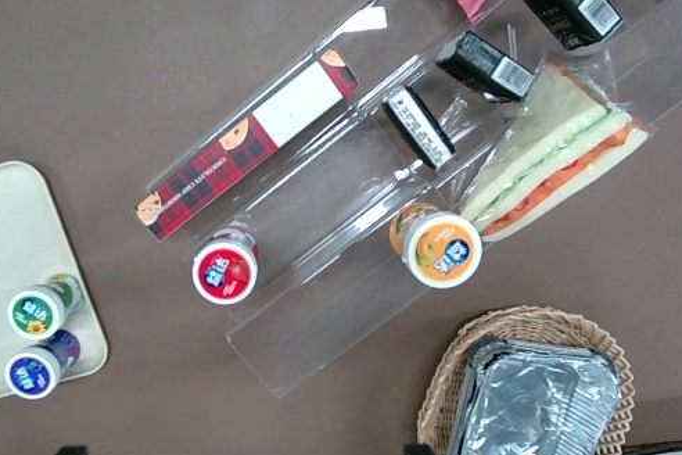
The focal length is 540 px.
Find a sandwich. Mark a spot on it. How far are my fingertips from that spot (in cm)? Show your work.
Where the fingertips would meet: at (251, 449), depth ≈ 15.5 cm
Sandwich: at (570, 136), depth ≈ 36.1 cm
Forward = object depth - fingertip depth = 36.1 - 15.5 = 20.6 cm
Right of the fingertips ≈ 20.4 cm
Down from the fingertips ≈ -14.1 cm
Straight-line distance = √(forward² + right² + down²) = √(20.6² + 20.4² + (-14.1)²) = 32.2 cm
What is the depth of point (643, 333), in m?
0.644
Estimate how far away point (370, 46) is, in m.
0.571
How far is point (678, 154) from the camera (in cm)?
59.5
